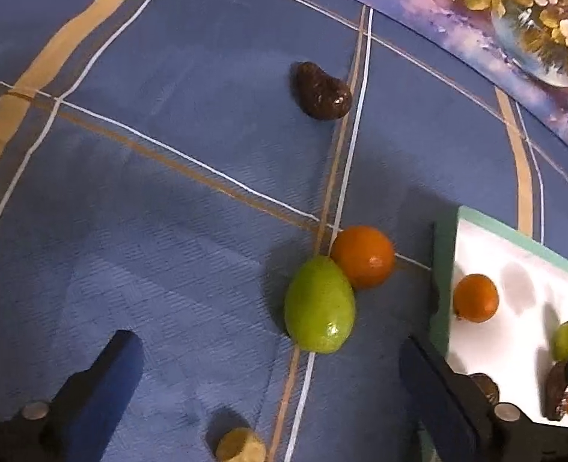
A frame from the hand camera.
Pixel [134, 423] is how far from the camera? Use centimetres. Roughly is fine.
15 centimetres

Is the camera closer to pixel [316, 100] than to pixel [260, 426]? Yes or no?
no

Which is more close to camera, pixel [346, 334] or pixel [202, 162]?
pixel [346, 334]

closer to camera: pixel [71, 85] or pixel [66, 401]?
pixel [66, 401]

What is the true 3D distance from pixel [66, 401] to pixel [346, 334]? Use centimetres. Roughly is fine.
14 centimetres

